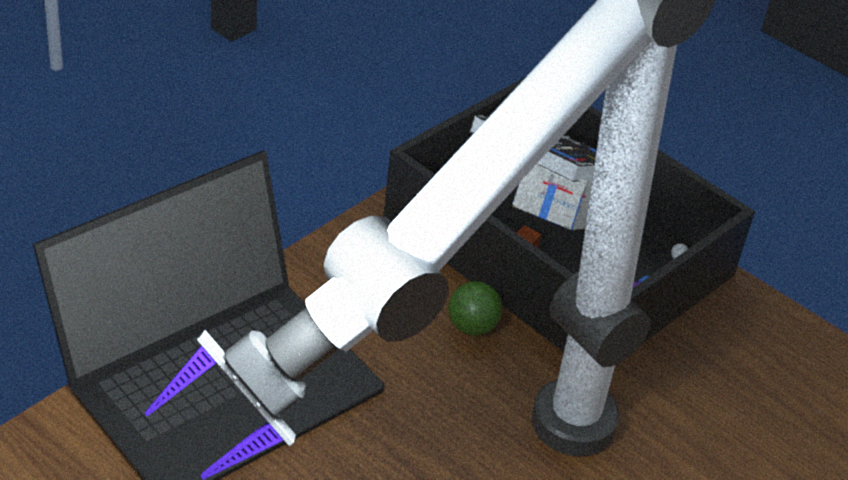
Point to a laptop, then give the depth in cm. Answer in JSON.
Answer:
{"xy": [157, 309], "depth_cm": 187.3}

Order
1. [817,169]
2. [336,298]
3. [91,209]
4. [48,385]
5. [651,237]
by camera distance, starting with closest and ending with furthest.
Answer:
[336,298] → [651,237] → [48,385] → [91,209] → [817,169]

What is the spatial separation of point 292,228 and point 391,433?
1.445 metres

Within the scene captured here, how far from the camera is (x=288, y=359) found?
54.03 inches

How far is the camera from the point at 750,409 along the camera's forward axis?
1.925 metres

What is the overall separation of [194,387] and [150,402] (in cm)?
5.7

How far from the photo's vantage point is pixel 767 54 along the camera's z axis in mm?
3906

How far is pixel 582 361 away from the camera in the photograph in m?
1.759

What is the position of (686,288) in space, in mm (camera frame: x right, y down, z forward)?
(348, 64, 2001)

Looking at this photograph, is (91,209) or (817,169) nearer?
(91,209)

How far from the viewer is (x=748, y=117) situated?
3694 mm

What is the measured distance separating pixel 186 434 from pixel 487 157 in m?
0.625

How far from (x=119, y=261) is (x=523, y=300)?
0.528m

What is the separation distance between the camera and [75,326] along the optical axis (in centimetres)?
180.6

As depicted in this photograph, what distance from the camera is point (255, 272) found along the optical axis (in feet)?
6.404

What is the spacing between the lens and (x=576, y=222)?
6.583 ft

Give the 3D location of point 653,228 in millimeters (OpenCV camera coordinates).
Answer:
(329, -16, 2165)

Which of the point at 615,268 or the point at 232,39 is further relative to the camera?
the point at 232,39
